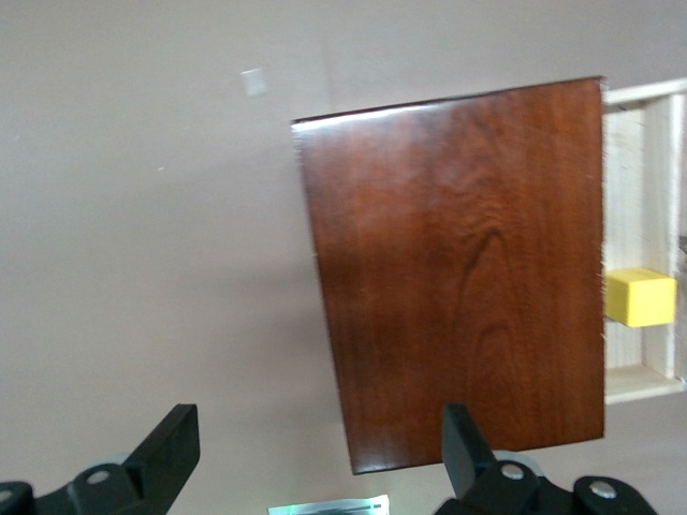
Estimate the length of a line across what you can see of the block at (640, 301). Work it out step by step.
Real size ≈ 6.5 cm
Endpoints: (640, 268), (640, 326)
Apparent size = 326 - 268 = 58 px
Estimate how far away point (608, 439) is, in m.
0.66
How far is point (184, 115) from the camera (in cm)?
52.9
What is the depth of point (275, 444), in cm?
64.1
